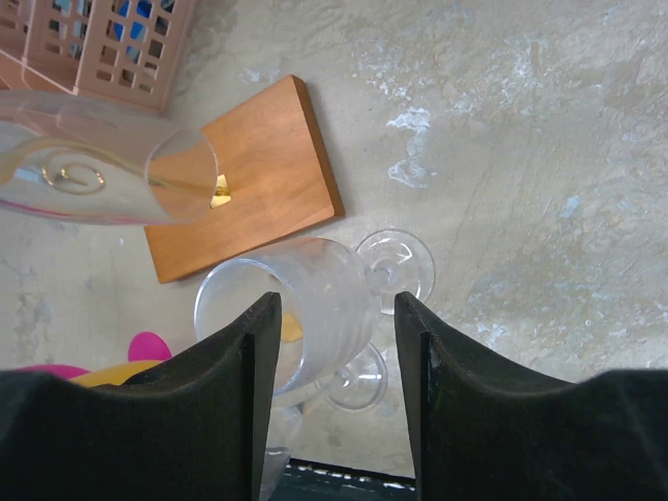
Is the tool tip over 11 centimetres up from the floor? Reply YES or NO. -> YES
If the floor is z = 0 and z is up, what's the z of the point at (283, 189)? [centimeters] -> 2.0 centimetres
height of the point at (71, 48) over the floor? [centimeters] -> 4.9 centimetres
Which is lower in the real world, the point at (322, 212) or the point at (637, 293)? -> The point at (637, 293)
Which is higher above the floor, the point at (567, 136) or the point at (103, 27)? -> The point at (103, 27)
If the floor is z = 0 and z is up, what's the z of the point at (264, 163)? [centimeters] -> 2.0 centimetres
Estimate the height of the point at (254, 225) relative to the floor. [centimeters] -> 1.9 centimetres
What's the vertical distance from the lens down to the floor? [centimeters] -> 30.6 centimetres
